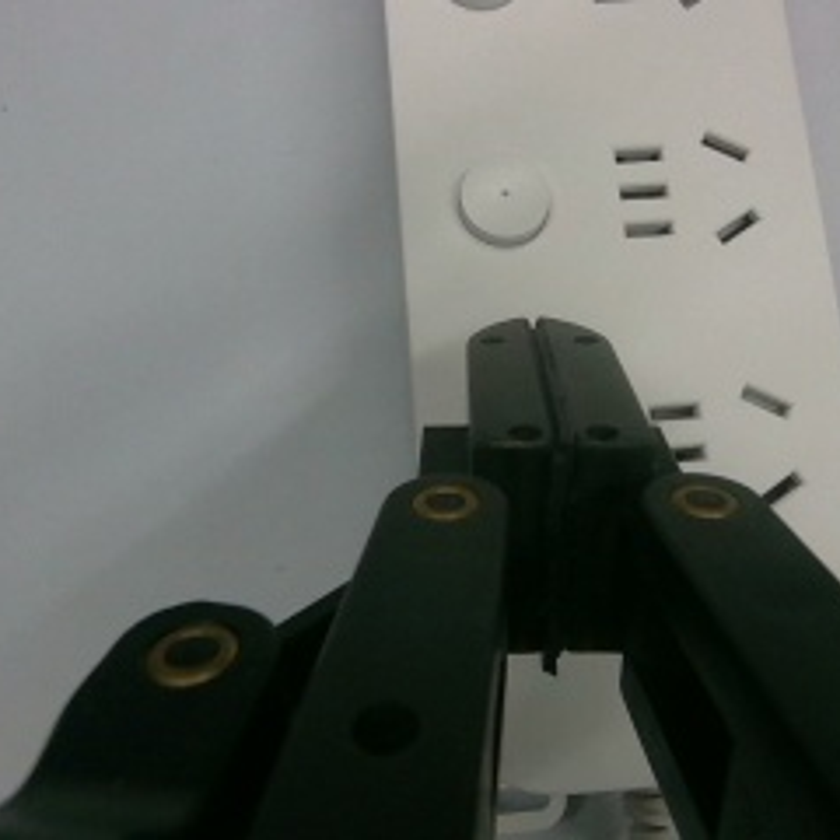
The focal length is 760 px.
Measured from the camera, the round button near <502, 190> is 13 centimeters away.
